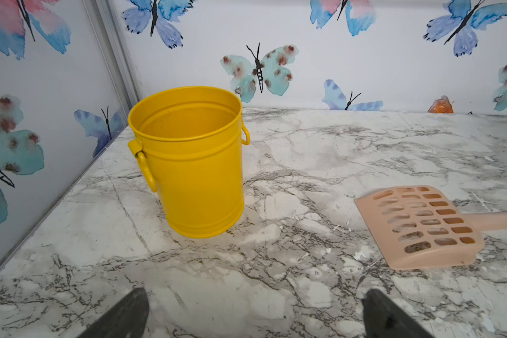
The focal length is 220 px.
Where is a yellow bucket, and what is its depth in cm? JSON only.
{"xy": [186, 123], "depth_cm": 23.6}
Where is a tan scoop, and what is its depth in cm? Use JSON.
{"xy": [424, 234], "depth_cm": 21.3}
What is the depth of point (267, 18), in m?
0.39
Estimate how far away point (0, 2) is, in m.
0.26
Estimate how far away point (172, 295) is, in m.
0.19
